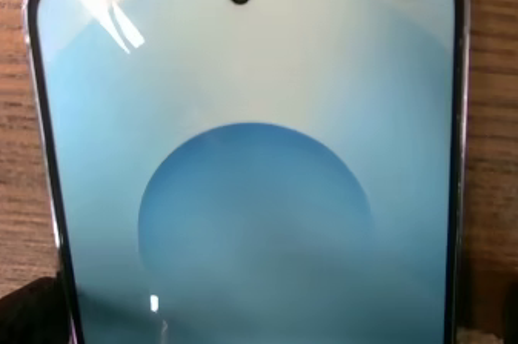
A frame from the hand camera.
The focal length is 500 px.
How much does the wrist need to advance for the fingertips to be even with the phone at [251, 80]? Looks like 0.008m.
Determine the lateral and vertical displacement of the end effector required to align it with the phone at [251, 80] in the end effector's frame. It's 0.007m left and 0.043m up.
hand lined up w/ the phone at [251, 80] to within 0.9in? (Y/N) N.
